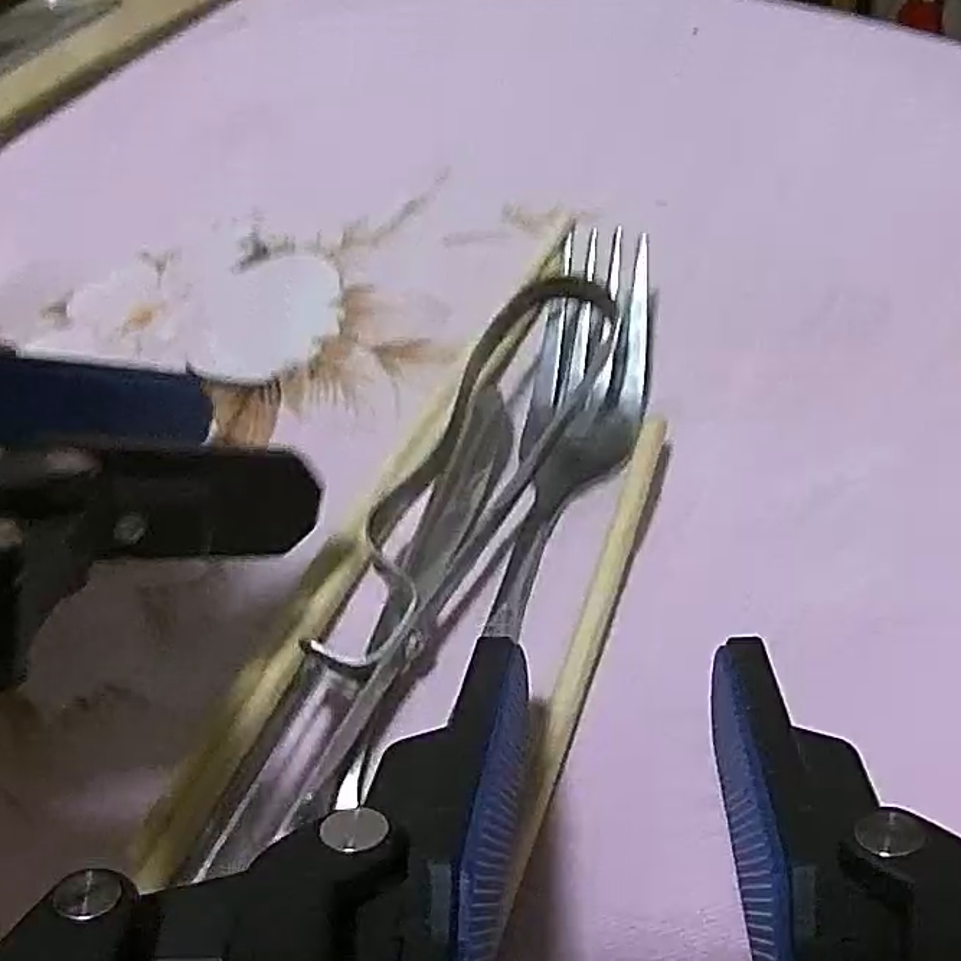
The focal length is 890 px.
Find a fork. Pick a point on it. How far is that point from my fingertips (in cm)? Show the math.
Where the fingertips would meet: at (613, 680), depth ≈ 12.9 cm
Fork: at (602, 432), depth ≈ 18.1 cm
Forward = object depth - fingertip depth = 18.1 - 12.9 = 5.2 cm
Right of the fingertips ≈ -0.2 cm
Down from the fingertips ≈ -3.7 cm
Total distance = √(forward² + right² + down²) = √(5.2² + (-0.2)² + (-3.7)²) = 6.4 cm
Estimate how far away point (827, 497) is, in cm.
16.8
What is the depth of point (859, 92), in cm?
30.1
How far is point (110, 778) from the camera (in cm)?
13.0
